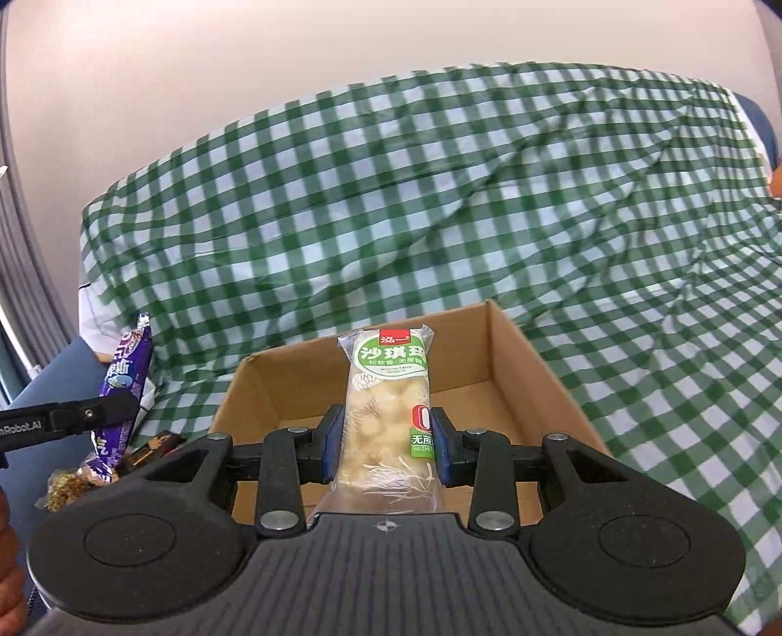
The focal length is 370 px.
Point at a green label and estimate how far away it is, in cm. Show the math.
Pixel: (384, 361)
Opposite edges: (354, 357), (425, 355)
Size in pixels = √((425 - 354)² + (357 - 355)²) = 71 px
Actual size ≈ 3.0 cm
Distance = focal length × actual size / size in pixels = 370 × 3.0 / 71 = 15.6 cm
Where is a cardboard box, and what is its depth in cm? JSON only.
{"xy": [489, 378], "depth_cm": 42.1}
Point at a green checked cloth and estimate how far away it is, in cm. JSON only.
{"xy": [604, 202], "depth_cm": 56.3}
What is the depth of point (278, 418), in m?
0.432
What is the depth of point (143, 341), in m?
0.203
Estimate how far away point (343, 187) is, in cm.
58.5
